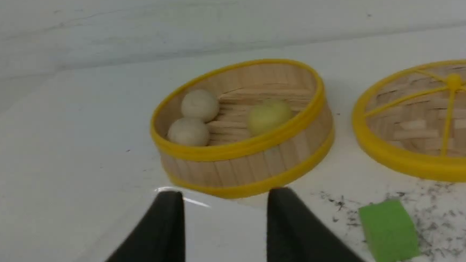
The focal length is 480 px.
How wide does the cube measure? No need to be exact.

The true width of the cube is 0.04 m.

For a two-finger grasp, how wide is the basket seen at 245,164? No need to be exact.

Edge to edge, the basket seen at 245,164 spans 0.20 m.

